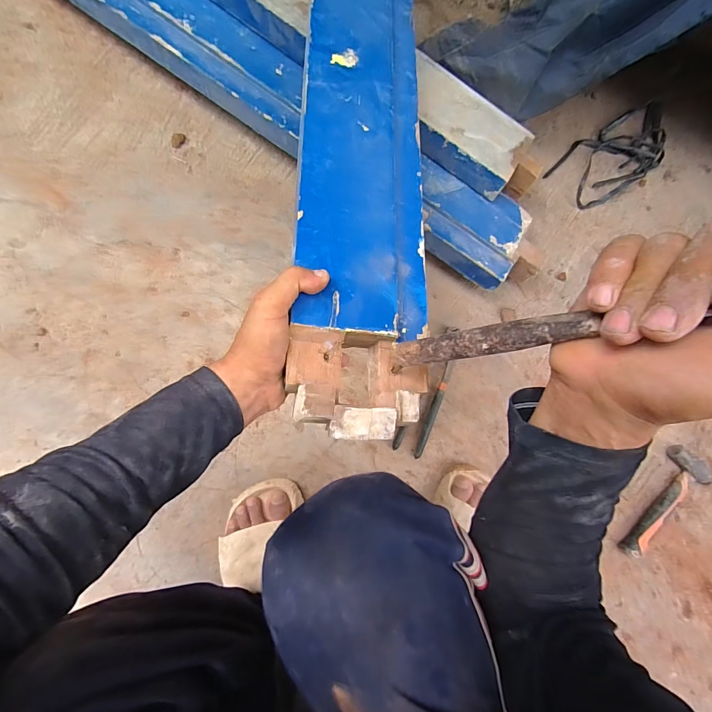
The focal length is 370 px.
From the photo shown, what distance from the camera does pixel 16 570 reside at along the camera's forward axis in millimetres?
212

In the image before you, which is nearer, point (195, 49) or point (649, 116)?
point (195, 49)

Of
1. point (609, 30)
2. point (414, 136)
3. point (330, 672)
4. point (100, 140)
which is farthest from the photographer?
point (100, 140)

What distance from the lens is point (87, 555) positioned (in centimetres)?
23.8

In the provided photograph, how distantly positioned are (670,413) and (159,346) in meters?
0.638

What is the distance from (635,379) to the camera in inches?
7.22

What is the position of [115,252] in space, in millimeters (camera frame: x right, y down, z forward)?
(-382, -163, 614)

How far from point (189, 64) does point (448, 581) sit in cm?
73.2

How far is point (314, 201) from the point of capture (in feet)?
1.201

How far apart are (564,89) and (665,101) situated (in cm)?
27.8

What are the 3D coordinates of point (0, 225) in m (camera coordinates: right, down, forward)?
(-0.550, -0.201, 0.608)

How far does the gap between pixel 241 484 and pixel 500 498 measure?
0.439m

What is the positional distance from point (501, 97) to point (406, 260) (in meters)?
0.415

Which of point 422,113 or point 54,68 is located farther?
point 54,68

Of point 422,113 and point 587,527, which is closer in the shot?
point 587,527

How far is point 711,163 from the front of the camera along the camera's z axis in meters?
0.665

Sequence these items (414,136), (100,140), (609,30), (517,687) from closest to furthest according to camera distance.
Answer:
(517,687) → (414,136) → (609,30) → (100,140)

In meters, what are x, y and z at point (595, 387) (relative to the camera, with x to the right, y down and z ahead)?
(0.134, 0.018, 0.202)

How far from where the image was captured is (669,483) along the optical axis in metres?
0.635

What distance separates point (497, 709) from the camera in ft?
0.855

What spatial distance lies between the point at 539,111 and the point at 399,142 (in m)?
0.318

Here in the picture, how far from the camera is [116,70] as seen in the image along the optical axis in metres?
0.633

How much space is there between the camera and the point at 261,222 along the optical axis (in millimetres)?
635
